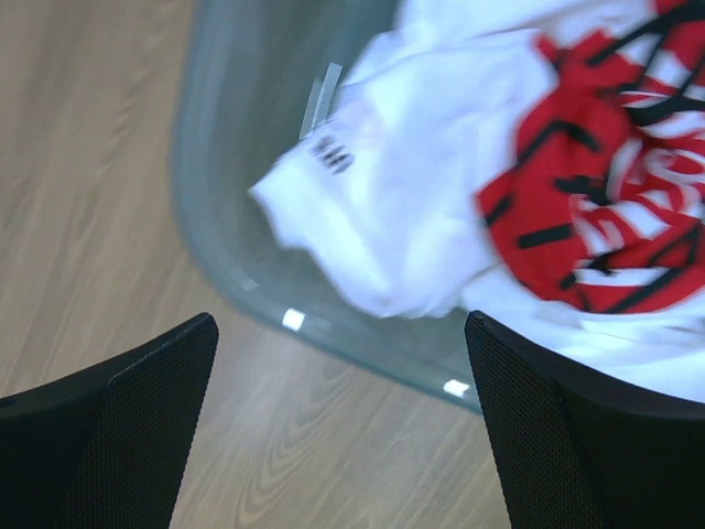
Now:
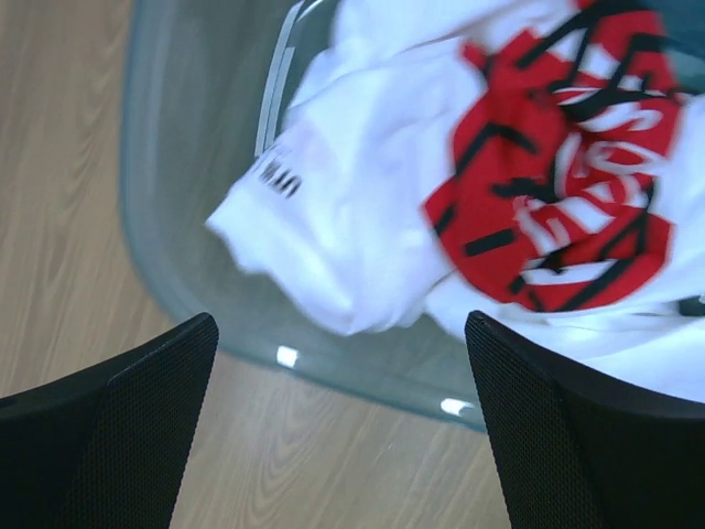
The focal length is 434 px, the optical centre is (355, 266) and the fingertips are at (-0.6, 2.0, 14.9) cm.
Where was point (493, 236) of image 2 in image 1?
[546, 231]
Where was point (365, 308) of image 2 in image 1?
[402, 293]
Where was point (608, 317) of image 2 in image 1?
[643, 328]
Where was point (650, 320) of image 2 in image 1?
[684, 335]
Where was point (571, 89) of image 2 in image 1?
[637, 93]
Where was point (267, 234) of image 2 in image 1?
[310, 208]
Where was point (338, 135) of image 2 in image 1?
[397, 115]
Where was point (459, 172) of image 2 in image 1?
[521, 163]
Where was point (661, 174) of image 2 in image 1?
out of view
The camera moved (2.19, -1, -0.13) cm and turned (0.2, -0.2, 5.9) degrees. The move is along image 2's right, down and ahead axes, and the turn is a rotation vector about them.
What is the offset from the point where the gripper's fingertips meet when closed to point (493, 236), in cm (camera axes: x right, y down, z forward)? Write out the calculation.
Same point in image 1: (546, 231)
Lens distortion: small
With the camera's turn undone = (546, 231) rotated by (-0.2, 0.2, -5.9) degrees = (543, 213)
Disparity in x = 543 - 493 = 50 px
Pixels from centre = 543 - 355 = 188 px
Depth = (focal length · move right - pixels from centre · move ahead) / disparity = (434 · 2.19 - 188 · (-0.13)) / 50 = (950.46 - (-24.44)) / 50 = 974.9 / 50 = 19.5 cm
Right of the camera = (x - centre x) · depth / focal length = (493 - 355) · 19.5 / 434 = 6.2 cm
Down from the camera = (y - centre y) · depth / focal length = (236 - 266) · 19.5 / 434 = -1.3 cm
Offset = (right, down, depth) - fingertips = (6.2, -1.3, 19.5) - (-0.6, 2.0, 14.9) = (6.8, -3.3, 4.6) cm
Between the fingers? no
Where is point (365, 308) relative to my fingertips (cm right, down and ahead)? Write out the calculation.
Same point in image 1: (402, 293)
Lens distortion: small
With the camera's turn undone = (402, 293) rotated by (-0.2, 0.2, -5.9) degrees = (406, 289)
Disparity in x = 406 - 365 = 41 px
Pixels from centre = 406 - 355 = 51 px
Depth = (focal length · move right - pixels from centre · move ahead) / disparity = (434 · 2.19 - 51 · (-0.13)) / 41 = (950.46 - (-6.63)) / 41 = 957.09 / 41 = 23.3 cm
Right of the camera = (x - centre x) · depth / focal length = (365 - 355) · 23.3 / 434 = 0.5 cm
Down from the camera = (y - centre y) · depth / focal length = (308 - 266) · 23.3 / 434 = 2.3 cm
Offset = (right, down, depth) - fingertips = (0.5, 2.3, 23.3) - (-0.6, 2.0, 14.9) = (1.1, 0.3, 8.4) cm
Between the fingers? no
